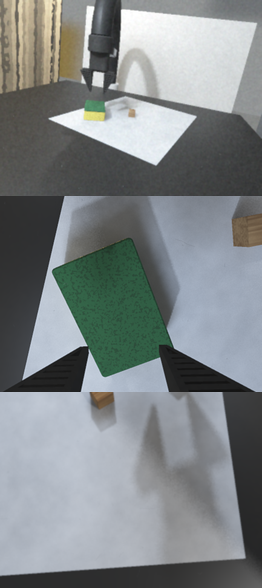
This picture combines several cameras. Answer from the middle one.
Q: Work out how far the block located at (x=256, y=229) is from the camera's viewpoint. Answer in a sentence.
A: From the lens, the block located at (x=256, y=229) is about 15.6 cm away.
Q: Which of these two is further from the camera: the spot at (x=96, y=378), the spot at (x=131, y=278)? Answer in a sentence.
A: As for the spot at (x=96, y=378) and the spot at (x=131, y=278), the farther away is the spot at (x=96, y=378).
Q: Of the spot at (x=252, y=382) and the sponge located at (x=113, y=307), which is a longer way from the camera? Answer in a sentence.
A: Seen from the camera, of the spot at (x=252, y=382) and the sponge located at (x=113, y=307) the further one is the spot at (x=252, y=382).
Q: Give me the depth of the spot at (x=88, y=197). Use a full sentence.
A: The camera's distance to the spot at (x=88, y=197) comes out to 16.4 cm.
